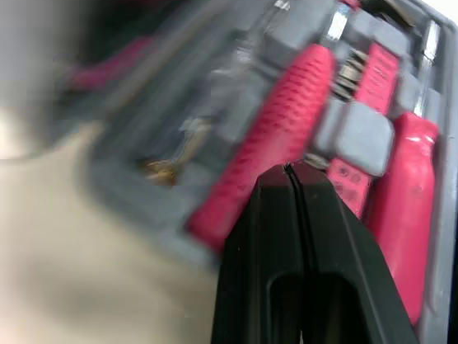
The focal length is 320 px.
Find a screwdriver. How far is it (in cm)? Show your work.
Pixel: (278, 135)
Edge pixels: (260, 110), (307, 140)
Size in pixels = sqrt((307 - 260)^2 + (140 - 110)^2) = 56 px
Actual size ≈ 2.1 cm
Distance from the camera = focal length * actual size / size in pixels = 320 * 2.1 / 56 = 12.0 cm
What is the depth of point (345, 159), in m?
0.119
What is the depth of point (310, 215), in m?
0.064
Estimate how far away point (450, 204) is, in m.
0.131
